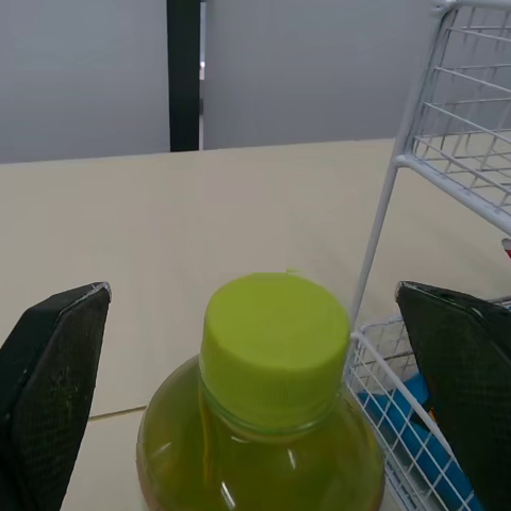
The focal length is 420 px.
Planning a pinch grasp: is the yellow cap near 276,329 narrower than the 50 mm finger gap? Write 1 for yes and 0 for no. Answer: 1
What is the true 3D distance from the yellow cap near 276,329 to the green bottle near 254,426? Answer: The distance is about 18 mm.
